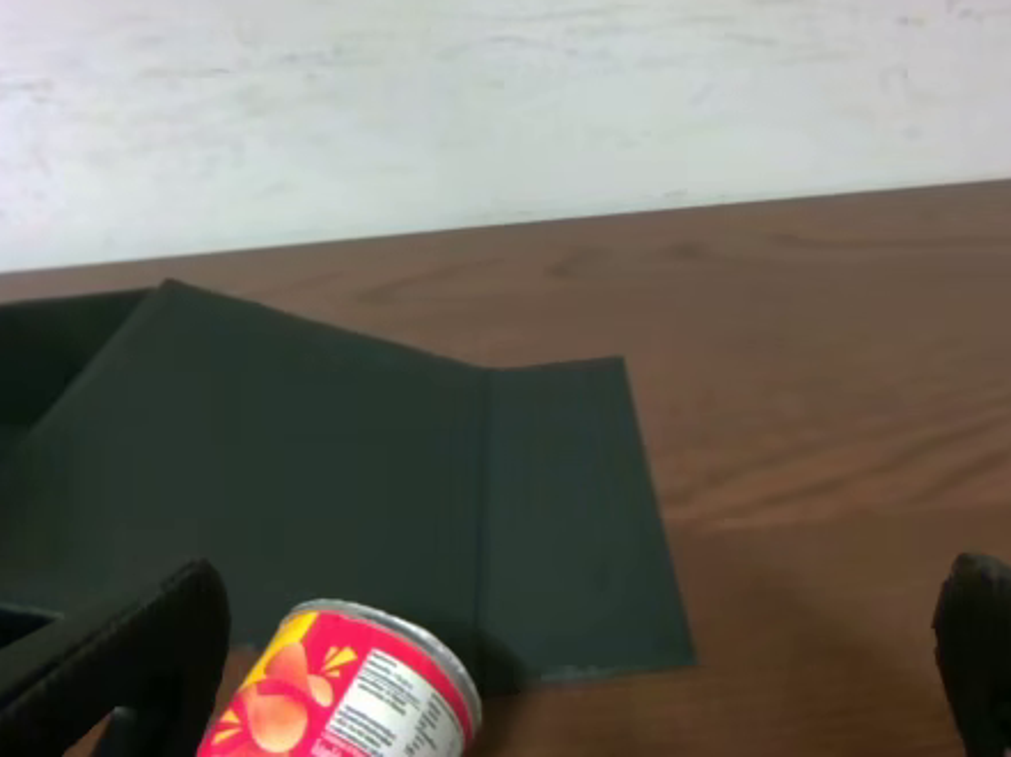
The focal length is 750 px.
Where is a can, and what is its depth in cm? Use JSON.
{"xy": [356, 689], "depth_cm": 19.1}
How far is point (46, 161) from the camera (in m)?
0.583
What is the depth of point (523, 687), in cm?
26.2
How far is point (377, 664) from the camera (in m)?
0.198
